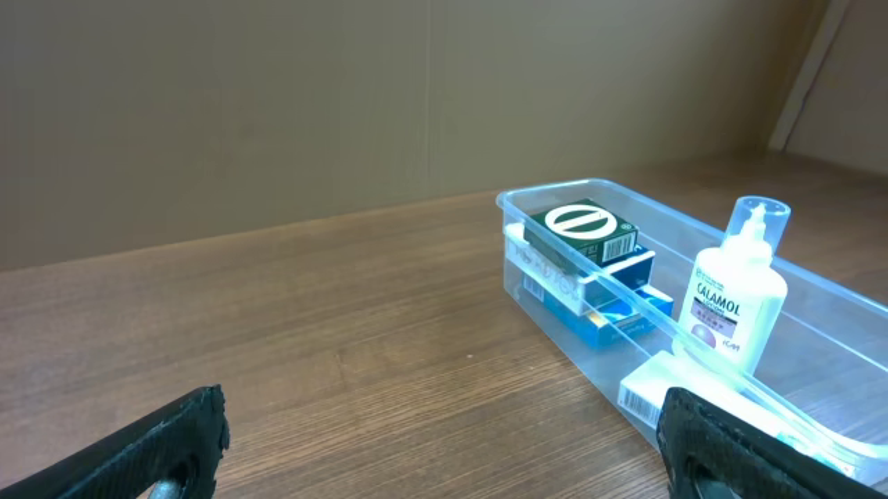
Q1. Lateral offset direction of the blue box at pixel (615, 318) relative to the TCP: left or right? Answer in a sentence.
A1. In the photo, the blue box at pixel (615, 318) is found to the right of the gripper.

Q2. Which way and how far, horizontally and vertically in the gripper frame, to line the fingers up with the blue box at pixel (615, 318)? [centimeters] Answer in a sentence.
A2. The sideways and vertical offset from the gripper's axis to the blue box at pixel (615, 318) is 11.6 cm right and 10.4 cm down.

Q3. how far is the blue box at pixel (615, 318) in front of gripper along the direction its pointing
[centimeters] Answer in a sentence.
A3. Along the gripper's pointing direction, the blue box at pixel (615, 318) lies ahead of the fingertips by 18.4 cm.

